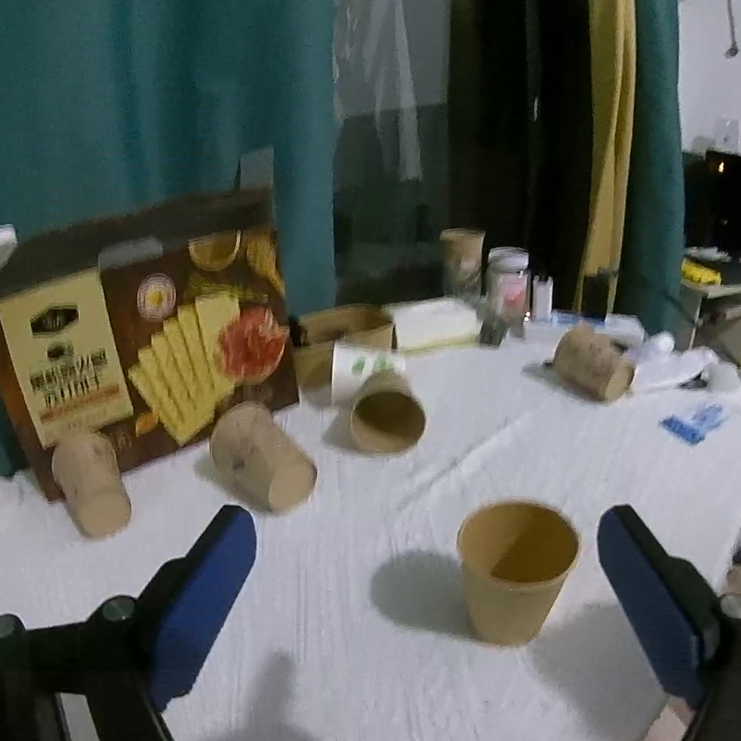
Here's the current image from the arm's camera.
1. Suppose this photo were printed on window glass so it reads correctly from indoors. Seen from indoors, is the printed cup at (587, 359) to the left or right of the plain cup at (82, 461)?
right
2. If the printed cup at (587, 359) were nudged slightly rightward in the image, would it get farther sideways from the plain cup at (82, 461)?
yes
